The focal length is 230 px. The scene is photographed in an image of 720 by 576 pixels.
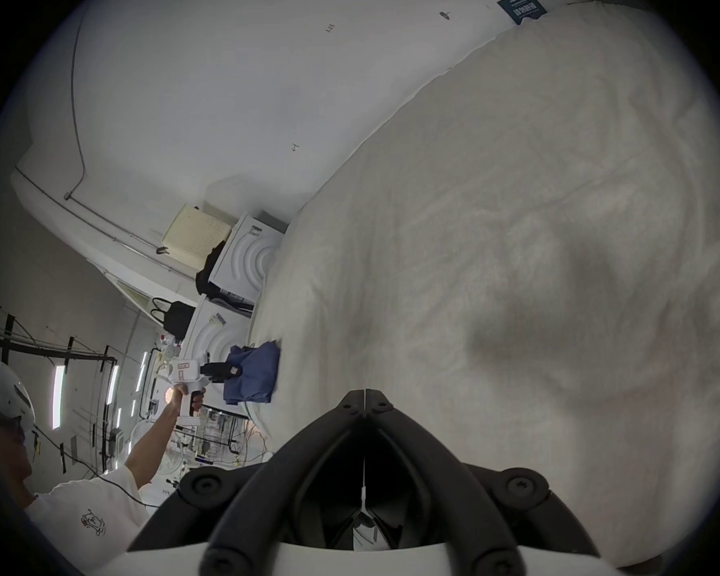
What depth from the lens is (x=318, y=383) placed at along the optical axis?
0.35 meters

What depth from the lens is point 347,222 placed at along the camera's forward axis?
533 millimetres

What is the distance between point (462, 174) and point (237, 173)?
4.894ft

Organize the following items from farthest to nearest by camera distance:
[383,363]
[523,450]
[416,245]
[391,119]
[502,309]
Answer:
1. [391,119]
2. [416,245]
3. [383,363]
4. [502,309]
5. [523,450]

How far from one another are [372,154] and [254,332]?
870 millimetres

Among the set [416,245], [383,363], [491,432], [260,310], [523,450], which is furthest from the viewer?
[260,310]

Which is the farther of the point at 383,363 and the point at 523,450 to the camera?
the point at 383,363

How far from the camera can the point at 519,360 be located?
0.456ft

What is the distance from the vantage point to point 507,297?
16.7 centimetres

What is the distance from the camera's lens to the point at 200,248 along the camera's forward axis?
1.37 m

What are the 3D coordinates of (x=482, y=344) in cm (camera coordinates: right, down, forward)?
(10.3, 4.7, 17.1)

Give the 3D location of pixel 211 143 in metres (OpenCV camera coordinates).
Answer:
(-0.910, -0.895, 1.030)

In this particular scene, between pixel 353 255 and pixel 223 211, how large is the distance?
172.1 centimetres

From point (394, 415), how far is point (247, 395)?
60.0cm

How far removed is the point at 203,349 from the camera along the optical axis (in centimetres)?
102.2

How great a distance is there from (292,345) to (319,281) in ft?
0.54

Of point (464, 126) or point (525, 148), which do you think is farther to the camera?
point (464, 126)

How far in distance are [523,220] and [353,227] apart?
36.0 cm

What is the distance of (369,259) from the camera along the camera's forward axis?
37.3 cm

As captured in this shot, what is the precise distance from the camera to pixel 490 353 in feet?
0.53

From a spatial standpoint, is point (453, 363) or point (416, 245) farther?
point (416, 245)

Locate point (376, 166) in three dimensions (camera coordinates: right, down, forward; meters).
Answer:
(0.042, -0.320, 0.551)

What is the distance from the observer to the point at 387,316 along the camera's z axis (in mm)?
282
